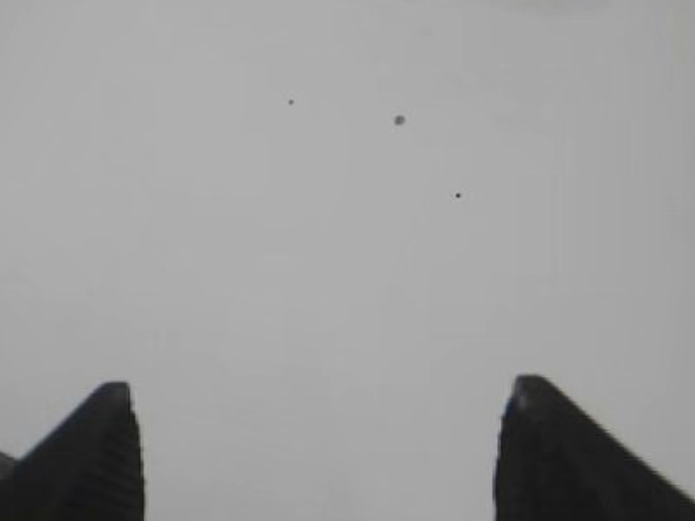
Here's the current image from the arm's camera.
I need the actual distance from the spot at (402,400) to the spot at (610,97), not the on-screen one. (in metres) Roughly 0.214 metres.
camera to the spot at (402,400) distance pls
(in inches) The depth is 14.3 inches.
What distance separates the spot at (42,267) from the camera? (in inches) Roughly 15.8 inches.
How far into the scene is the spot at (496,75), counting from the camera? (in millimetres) 473 millimetres, roughly.
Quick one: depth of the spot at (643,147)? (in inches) About 17.4 inches from the camera.
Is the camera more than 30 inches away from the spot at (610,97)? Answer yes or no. no
